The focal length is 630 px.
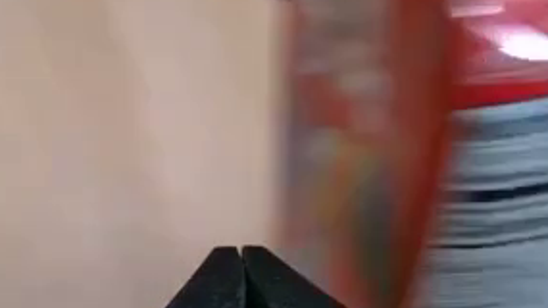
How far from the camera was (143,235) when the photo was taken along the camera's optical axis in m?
0.209

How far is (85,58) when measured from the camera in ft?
1.007

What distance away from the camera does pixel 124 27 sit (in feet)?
1.105

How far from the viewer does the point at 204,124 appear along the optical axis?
26.6 centimetres

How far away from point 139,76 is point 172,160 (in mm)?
70

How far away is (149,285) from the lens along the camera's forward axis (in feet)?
0.629

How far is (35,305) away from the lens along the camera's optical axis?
182mm

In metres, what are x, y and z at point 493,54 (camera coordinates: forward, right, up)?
(0.087, 0.028, 0.013)

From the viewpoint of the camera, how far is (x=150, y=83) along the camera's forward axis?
0.954 ft

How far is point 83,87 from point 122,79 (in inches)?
0.73

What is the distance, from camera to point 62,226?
0.210m

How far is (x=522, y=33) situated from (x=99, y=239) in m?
0.157

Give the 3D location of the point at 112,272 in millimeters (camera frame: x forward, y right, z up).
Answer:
(195, -52, -38)

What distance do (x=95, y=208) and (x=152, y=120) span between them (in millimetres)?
60

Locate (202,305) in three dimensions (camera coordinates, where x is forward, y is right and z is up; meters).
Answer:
(0.079, -0.009, -0.019)

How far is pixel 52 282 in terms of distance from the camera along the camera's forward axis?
0.621 feet

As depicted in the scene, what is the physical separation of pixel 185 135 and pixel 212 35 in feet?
0.305
